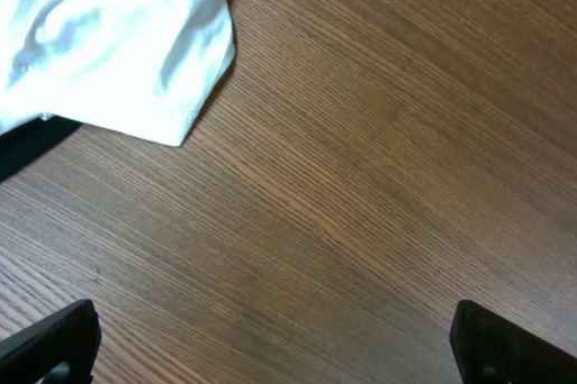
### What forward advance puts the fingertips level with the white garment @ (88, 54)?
134 millimetres

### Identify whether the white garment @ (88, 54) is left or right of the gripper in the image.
Left

